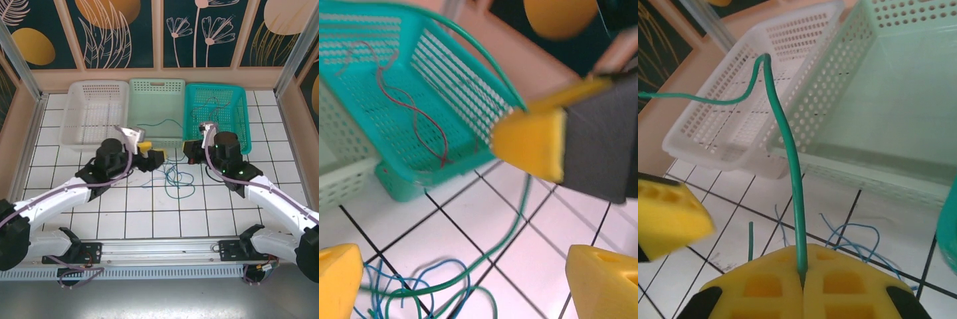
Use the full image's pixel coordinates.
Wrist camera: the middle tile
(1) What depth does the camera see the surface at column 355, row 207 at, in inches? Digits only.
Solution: 11.9
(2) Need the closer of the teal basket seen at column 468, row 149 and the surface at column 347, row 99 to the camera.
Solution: surface at column 347, row 99
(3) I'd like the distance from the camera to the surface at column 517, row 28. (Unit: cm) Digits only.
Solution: 65.9
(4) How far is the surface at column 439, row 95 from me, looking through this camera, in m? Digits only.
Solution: 0.505
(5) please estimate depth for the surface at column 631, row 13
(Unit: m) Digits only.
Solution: 0.142
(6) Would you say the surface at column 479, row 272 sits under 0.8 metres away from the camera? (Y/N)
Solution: Y
